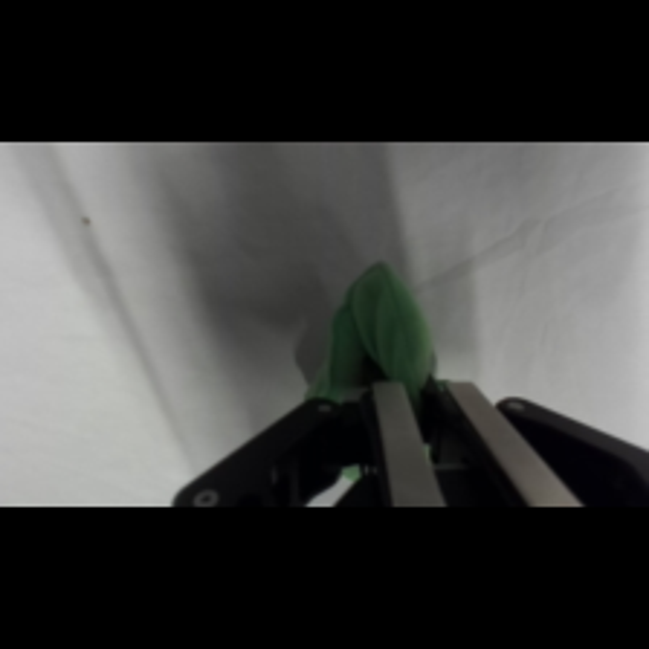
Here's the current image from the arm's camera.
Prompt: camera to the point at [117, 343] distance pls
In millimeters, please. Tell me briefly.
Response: In this image, the depth of the point at [117, 343] is roughly 180 millimeters.

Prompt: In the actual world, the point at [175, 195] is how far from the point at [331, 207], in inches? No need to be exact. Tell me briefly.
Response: The estimated distance from the point at [331, 207] to the point at [175, 195] is 3 inches.

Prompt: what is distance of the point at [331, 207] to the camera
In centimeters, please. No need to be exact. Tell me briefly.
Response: The distance from the camera to the point at [331, 207] is 17 centimeters.

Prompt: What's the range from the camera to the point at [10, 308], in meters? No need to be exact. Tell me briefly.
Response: Looking through the camera, the point at [10, 308] is about 0.17 meters away.

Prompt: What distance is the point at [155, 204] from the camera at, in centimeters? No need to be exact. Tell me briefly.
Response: The camera sees the point at [155, 204] at a depth of 16 centimeters.

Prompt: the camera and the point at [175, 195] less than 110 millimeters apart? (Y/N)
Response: N

